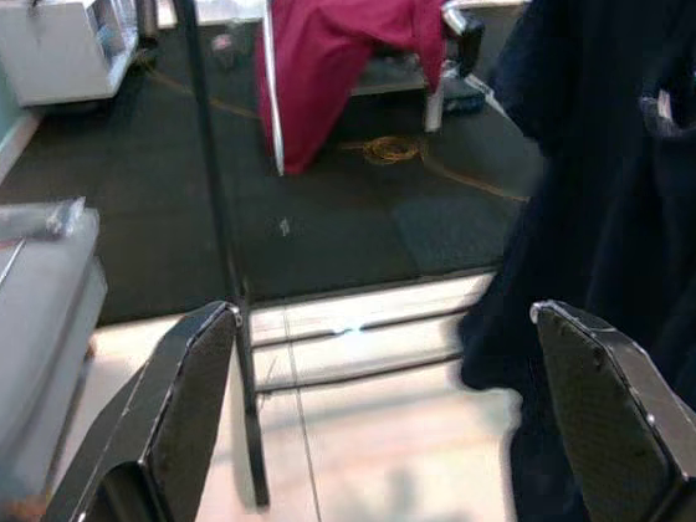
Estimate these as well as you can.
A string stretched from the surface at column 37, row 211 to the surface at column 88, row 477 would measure 92.5 cm.
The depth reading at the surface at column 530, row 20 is 42.2 cm.
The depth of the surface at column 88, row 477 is 6.5 cm.
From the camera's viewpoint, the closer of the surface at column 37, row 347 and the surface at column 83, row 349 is the surface at column 37, row 347.
